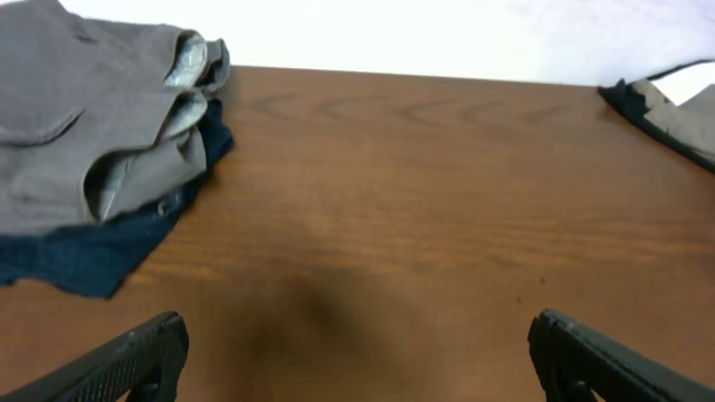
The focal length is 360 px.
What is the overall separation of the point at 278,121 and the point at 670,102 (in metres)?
0.614

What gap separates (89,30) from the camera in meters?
0.372

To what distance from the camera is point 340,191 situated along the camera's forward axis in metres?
0.391

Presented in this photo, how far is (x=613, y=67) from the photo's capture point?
61.1 centimetres

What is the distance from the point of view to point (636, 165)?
1.628 feet

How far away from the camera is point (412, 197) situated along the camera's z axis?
400 millimetres

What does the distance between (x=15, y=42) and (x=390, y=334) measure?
43.9cm

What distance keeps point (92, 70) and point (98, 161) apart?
0.137 metres

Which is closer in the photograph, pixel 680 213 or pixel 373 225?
pixel 373 225

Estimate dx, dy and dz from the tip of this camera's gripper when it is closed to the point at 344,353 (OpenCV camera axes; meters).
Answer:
(-0.012, 0.084, 0.185)

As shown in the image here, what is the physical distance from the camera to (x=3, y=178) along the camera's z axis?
0.245 metres

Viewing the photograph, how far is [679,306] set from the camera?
1.150 ft

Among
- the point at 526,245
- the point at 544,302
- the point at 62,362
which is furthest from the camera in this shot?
the point at 526,245

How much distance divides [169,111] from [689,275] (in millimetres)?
532

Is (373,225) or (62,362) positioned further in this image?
(373,225)

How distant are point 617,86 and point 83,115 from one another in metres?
0.728

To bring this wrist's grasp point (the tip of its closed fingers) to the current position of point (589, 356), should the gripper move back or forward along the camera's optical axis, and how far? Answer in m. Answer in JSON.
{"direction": "back", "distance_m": 0.023}

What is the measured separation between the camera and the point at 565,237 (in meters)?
0.391

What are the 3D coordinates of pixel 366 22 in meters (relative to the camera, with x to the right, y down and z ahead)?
(0.008, -0.253, 0.510)

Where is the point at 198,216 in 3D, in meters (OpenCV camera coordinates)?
(-0.155, 0.014, 0.345)

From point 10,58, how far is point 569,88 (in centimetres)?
74.4

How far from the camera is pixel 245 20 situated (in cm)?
48.9

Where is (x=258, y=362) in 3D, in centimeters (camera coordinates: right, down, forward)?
(-7.6, 11.9, 26.8)

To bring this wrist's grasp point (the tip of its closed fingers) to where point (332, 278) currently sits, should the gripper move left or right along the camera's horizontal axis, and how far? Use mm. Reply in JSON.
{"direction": "left", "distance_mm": 24}

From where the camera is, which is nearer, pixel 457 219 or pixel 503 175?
pixel 457 219

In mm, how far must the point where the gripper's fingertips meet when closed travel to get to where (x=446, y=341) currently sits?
229

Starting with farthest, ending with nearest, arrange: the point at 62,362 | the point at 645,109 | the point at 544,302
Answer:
the point at 645,109, the point at 544,302, the point at 62,362
